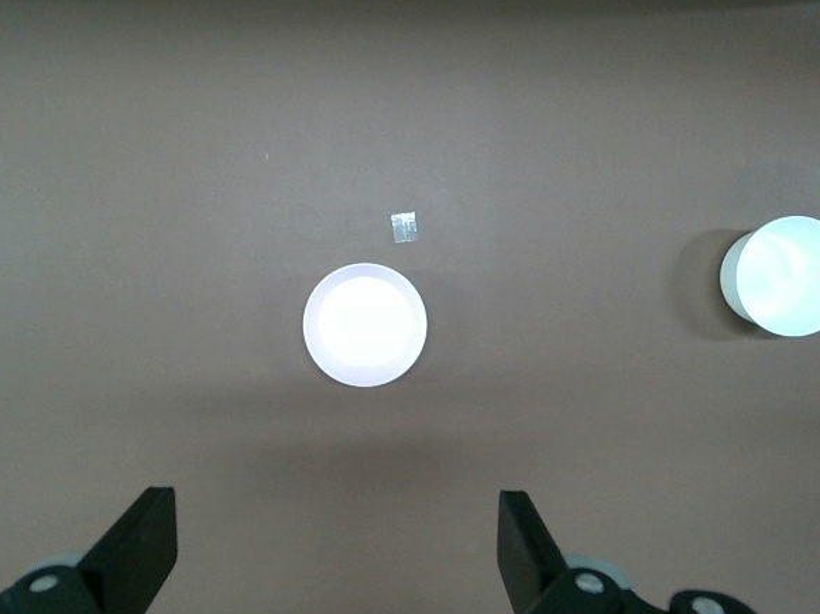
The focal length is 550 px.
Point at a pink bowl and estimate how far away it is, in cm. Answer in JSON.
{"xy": [366, 325], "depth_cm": 56.9}
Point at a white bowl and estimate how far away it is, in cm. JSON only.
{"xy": [775, 275], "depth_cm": 56.2}
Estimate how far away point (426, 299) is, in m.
0.572
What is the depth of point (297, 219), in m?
0.566
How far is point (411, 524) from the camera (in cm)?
57.9
